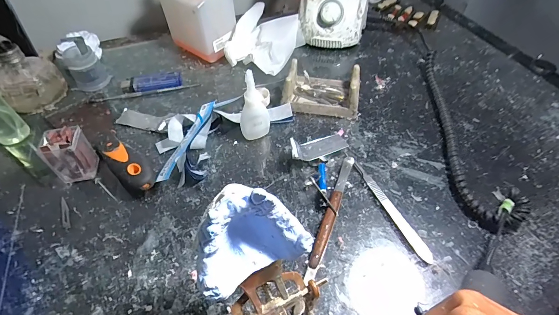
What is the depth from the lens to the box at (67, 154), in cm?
32.2
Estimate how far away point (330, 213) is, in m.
0.294
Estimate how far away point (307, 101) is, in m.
0.379
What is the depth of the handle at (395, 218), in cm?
30.3
